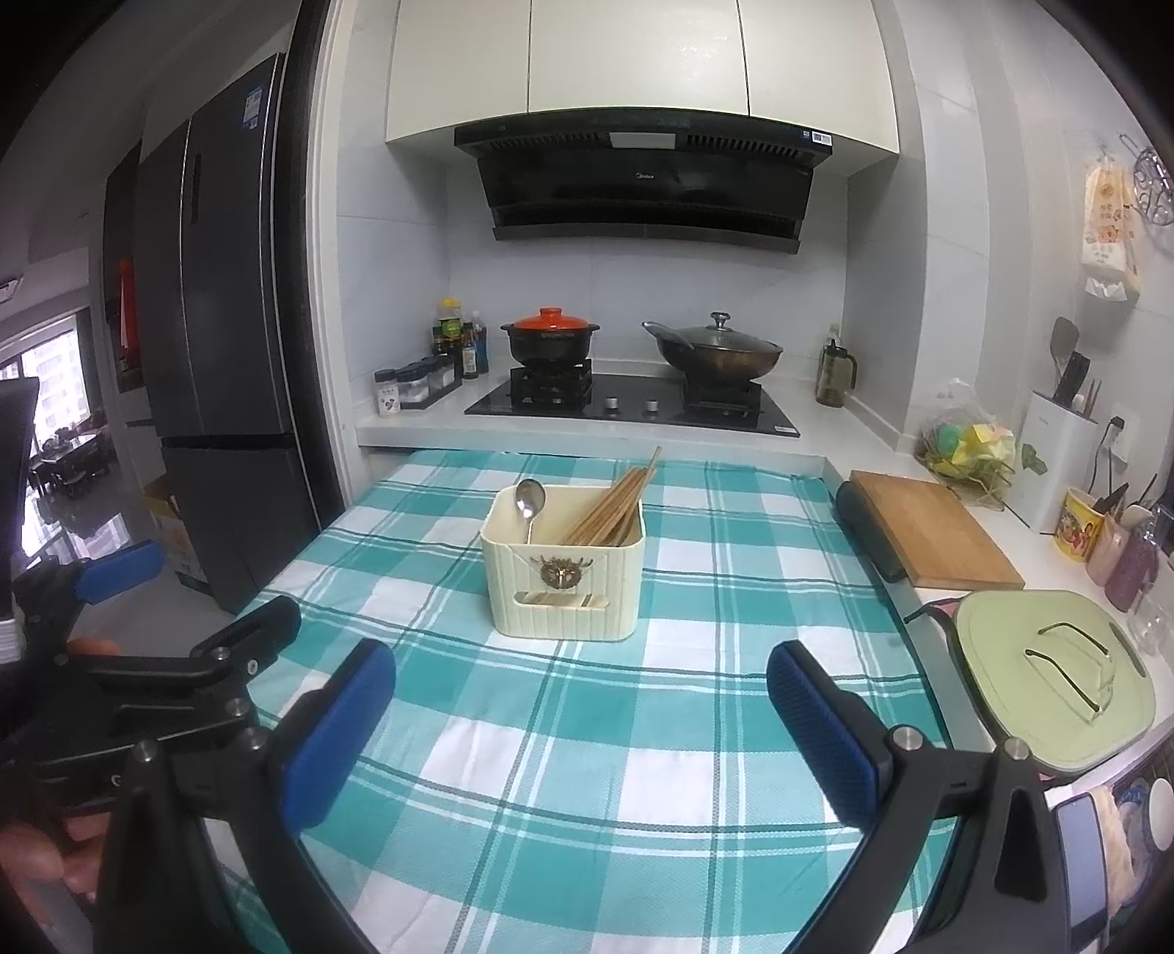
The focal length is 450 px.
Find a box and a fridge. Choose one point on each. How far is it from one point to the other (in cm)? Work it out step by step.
Box: pixel (548, 591), depth ≈ 43.8 cm
Fridge: pixel (221, 379), depth ≈ 89.4 cm
Difference across the image ≈ 102.1 cm
Depth difference = 89.4 - 43.8 = 45.6 cm
Total distance = √(difference across the image² + depth difference²) = √(102.1² + 45.6²) = 111.8 cm
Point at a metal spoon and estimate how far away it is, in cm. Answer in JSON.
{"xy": [527, 494], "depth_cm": 51.9}
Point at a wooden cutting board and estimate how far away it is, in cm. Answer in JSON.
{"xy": [943, 548], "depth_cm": 46.2}
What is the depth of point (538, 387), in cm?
107.6
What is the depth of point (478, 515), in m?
0.700
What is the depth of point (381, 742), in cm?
34.4
